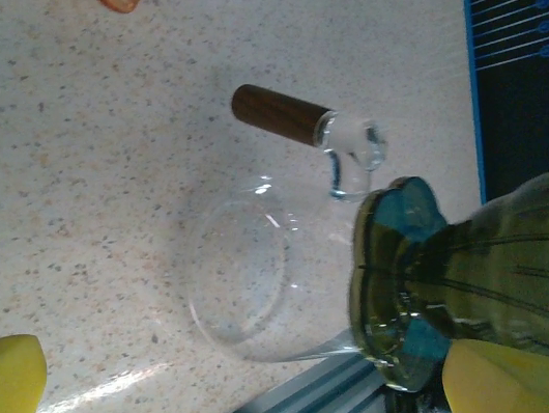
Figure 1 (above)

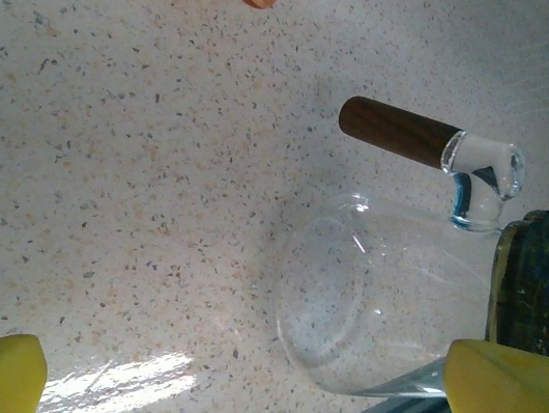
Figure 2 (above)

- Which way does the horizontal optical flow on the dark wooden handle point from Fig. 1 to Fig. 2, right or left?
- right
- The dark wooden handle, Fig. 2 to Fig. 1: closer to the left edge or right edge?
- left edge
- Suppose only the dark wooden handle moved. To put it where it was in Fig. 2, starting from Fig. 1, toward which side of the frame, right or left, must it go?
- right
